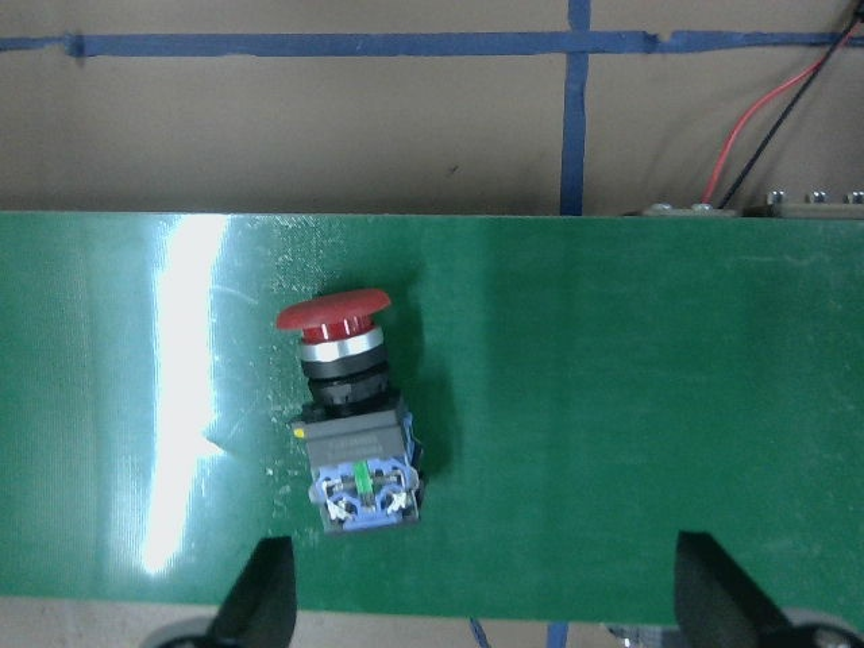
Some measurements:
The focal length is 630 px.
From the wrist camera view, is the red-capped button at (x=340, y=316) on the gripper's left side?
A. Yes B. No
A. Yes
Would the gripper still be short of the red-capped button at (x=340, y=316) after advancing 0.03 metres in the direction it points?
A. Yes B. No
A. Yes
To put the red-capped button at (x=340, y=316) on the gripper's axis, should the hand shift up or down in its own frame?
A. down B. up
B. up
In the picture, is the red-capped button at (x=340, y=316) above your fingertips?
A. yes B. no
A. yes
